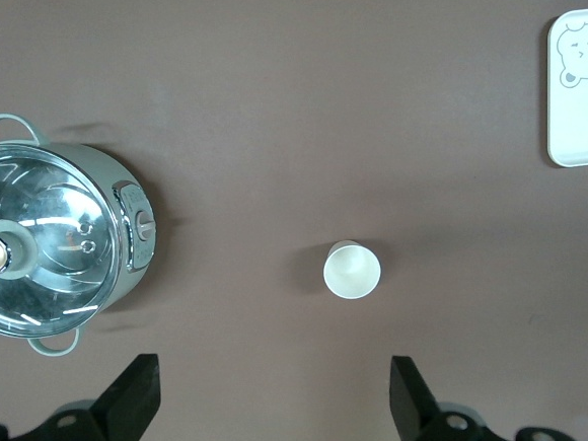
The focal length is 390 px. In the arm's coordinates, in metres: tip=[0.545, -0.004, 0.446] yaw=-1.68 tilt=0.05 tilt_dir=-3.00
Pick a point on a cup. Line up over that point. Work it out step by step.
Cup: pixel (351, 270)
Where the gripper would land: (289, 229)
Error right in the image ≈ 0.084 m
Error up in the image ≈ -0.046 m
Image right, in the arm's axes = (cos(yaw), sin(yaw)) = (cos(-1.68), sin(-1.68)) = (-0.109, -0.994)
Image up, in the arm's axes = (-sin(yaw), cos(yaw)) = (0.994, -0.109)
Move = error right * image right + error up * image up = 0.084 * (-0.109, -0.994) + (-0.046) * (0.994, -0.109) = (-0.055, -0.078) m
Target = tip + move = (0.545, -0.004) + (-0.055, -0.078) = (0.490, -0.082) m
Distance to move = sqrt((-0.055)^2 + (-0.078)^2) = 0.095 m
Lined up before moving (within 0.02 m)? 0.095 >= 0.02, so no
